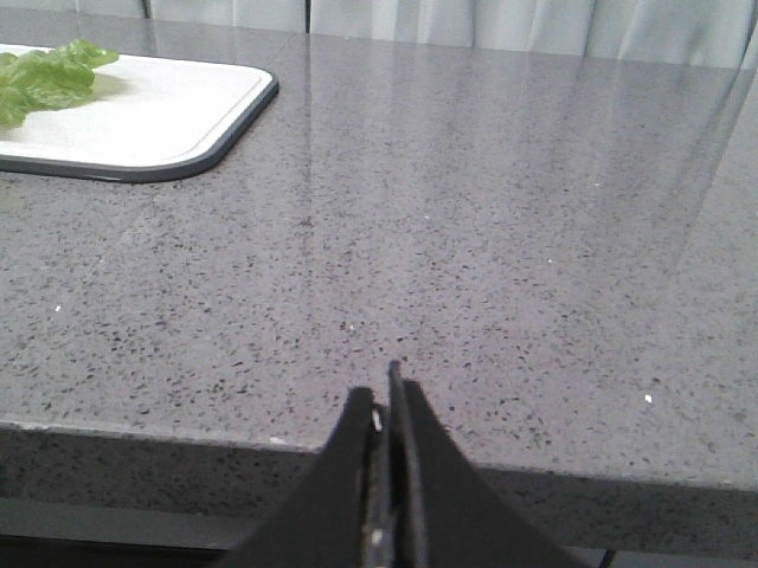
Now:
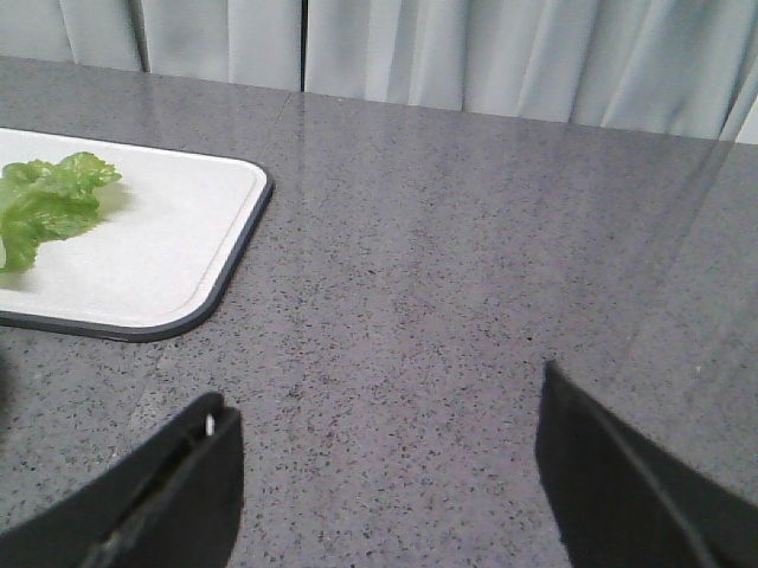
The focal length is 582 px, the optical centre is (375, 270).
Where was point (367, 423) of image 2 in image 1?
[391, 245]
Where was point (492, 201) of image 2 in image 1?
[511, 103]
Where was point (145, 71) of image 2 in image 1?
[147, 18]
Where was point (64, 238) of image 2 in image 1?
[56, 109]
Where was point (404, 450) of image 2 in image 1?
[434, 265]
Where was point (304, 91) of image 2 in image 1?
[310, 32]
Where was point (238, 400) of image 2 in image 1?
[244, 226]
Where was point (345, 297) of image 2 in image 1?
[359, 160]
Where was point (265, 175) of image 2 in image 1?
[271, 75]
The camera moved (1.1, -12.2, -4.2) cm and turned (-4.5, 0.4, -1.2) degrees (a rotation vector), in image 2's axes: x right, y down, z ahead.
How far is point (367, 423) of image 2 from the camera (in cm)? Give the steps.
In image 1: (391, 245)
Lens distortion: small
Corrected for the turn = (391, 245) rotated by (4.5, -0.4, 1.2) degrees = (388, 199)
Parallax in y = 199 - 423 = -224 px
Pixels from centre = 199 - 270 = -71 px
Depth = (focal length × move down - pixels from centre × move ahead) / parallax = (582 × (-12.2) - (-71) × (-4.2)) / (-224) = (-7100.4 - 298.2) / (-224) = -7398.6 / (-224) = 33.0 cm
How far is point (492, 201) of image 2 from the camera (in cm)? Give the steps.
In image 1: (511, 103)
Lens distortion: small
Corrected for the turn = (511, 103) rotated by (4.5, -0.4, 1.2) degrees = (514, 56)
Parallax in y = 56 - 201 = -145 px
Pixels from centre = 56 - 270 = -214 px
Depth = (focal length × move down - pixels from centre × move ahead) / parallax = (582 × (-12.2) - (-214) × (-4.2)) / (-145) = (-7100.4 - 898.8) / (-145) = -7999.2 / (-145) = 55.2 cm
